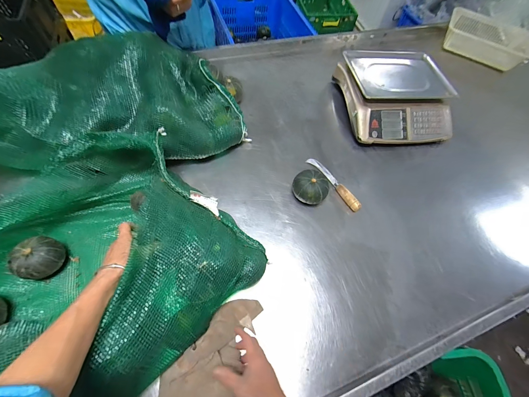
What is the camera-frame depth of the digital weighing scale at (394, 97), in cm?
81.6
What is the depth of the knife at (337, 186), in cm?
68.8
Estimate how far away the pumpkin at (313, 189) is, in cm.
64.8
